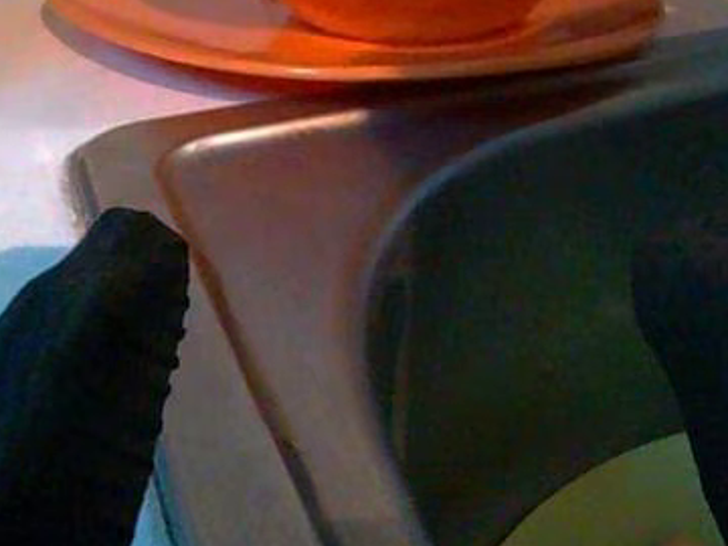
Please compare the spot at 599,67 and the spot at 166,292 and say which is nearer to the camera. the spot at 166,292
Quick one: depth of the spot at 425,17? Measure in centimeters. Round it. 25cm
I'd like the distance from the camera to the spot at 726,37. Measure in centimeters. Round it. 30cm
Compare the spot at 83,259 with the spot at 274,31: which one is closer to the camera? the spot at 83,259
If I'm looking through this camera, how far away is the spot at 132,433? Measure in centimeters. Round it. 8cm
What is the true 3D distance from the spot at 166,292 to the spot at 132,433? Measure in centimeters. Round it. 2cm
